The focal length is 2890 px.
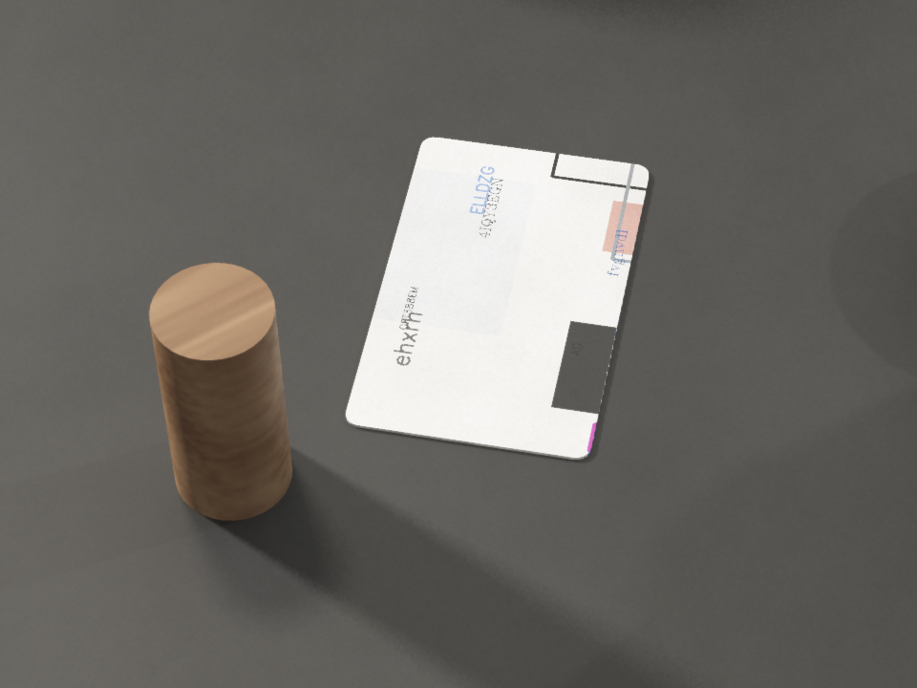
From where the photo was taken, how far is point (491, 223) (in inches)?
26.03

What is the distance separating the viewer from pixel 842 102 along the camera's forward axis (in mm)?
684

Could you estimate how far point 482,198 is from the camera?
66.6cm

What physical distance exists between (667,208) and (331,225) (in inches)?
3.04

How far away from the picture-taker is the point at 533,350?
63.8 cm

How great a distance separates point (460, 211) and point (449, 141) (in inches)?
0.86

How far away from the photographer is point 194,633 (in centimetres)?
59.4

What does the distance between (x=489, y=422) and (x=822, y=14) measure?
0.148 metres

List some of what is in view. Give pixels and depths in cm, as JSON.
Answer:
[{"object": "card", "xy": [501, 299], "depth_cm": 64.7}]

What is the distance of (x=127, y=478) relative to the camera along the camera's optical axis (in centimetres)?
61.9

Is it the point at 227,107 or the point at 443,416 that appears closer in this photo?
the point at 443,416

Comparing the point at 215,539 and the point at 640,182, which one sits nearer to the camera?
the point at 215,539

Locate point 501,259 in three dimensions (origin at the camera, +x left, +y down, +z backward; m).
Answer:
(-0.010, -0.019, -0.654)

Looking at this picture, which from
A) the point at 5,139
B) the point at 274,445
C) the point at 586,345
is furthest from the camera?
the point at 5,139

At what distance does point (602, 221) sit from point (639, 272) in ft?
0.055

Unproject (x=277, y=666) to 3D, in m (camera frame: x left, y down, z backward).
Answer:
(0.037, 0.066, -0.589)

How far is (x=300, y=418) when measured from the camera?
2.061 feet

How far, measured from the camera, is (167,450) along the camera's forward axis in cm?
62.3
